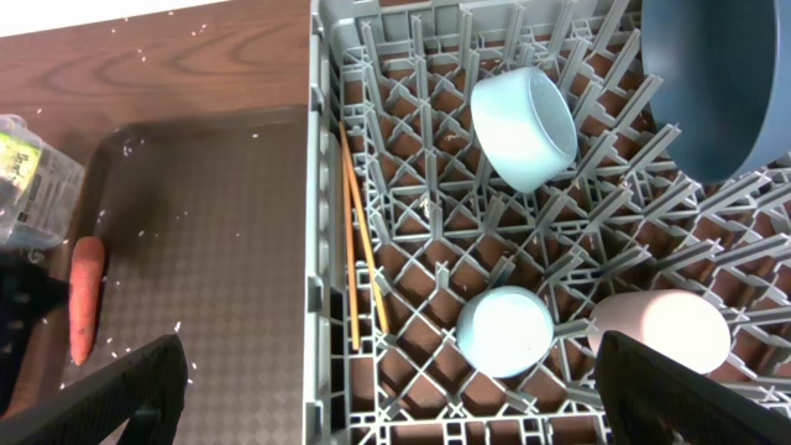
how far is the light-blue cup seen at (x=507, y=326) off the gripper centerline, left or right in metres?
Right by 0.082 m
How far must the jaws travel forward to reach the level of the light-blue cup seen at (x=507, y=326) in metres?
0.159 m
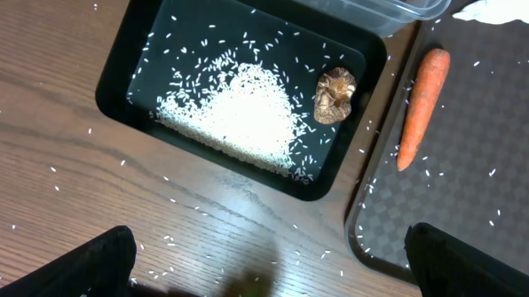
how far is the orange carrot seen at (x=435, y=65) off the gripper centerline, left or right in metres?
Right by 0.172 m
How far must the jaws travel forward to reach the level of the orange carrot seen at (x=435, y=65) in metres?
0.232 m
